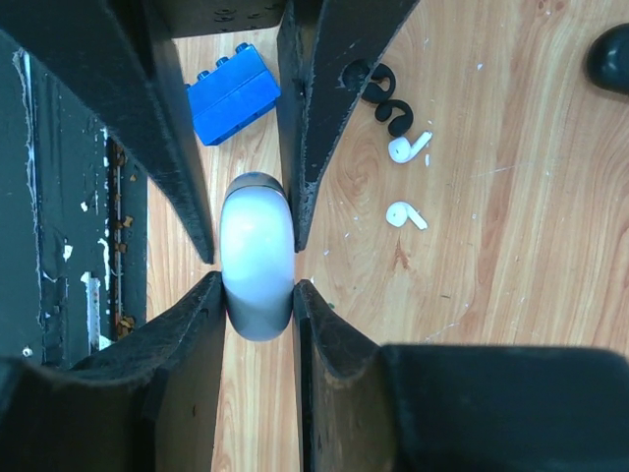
The actual distance between the spot at <177, 397> and the black earbuds at <400, 122> is close to 26.1 cm.
The scene depth at the white charging case at <257, 231> is 12.0 cm.
The direct distance between the spot at <4, 375> and the white charging case at <257, 231> works out to 8.9 cm.
Of the black earbuds at <400, 122> and the spot at <177, 397>, the one farther from the camera is the black earbuds at <400, 122>.
